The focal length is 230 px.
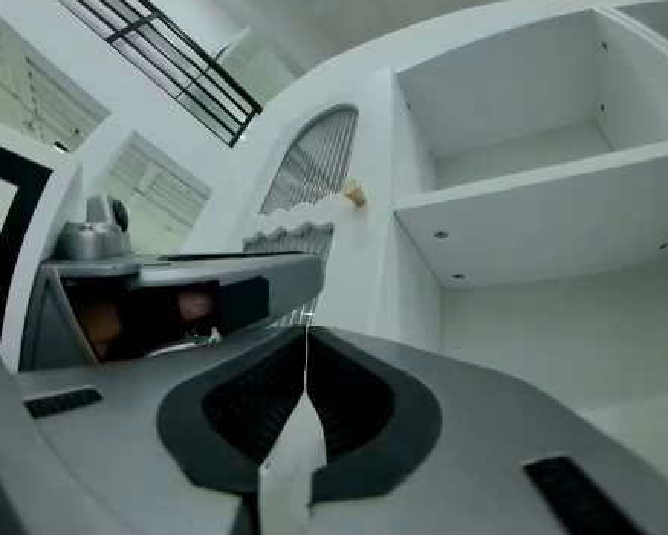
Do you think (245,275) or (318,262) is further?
(318,262)

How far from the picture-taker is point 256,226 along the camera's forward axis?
0.34 metres

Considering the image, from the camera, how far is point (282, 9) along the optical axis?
211.0 cm

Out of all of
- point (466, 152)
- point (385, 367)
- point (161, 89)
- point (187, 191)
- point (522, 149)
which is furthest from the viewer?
point (187, 191)

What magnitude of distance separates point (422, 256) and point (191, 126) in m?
1.98

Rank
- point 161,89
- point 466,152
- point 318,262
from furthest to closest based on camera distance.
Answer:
point 161,89 > point 466,152 > point 318,262

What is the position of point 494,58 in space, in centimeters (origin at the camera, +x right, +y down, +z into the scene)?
(29.1, -33.6, 25.7)

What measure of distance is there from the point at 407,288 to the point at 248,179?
3.936 feet

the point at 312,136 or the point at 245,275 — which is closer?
the point at 245,275

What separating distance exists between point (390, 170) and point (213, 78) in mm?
2652

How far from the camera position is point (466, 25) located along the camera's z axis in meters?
0.66

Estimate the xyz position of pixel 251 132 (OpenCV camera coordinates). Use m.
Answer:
(-0.745, -1.210, 1.774)

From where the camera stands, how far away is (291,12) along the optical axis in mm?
2228

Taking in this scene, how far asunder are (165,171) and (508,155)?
2.37 metres

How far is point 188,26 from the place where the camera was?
57.38 inches

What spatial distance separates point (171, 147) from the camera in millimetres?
1313

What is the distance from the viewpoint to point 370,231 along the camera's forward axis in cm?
21.4

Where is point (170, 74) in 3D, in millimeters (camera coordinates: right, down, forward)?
(-1513, -1729, 1350)

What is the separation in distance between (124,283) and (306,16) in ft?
15.38

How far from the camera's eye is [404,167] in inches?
10.70

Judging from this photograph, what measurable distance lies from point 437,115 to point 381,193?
0.33m

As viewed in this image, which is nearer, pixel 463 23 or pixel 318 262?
pixel 318 262

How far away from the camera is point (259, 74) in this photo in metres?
2.50
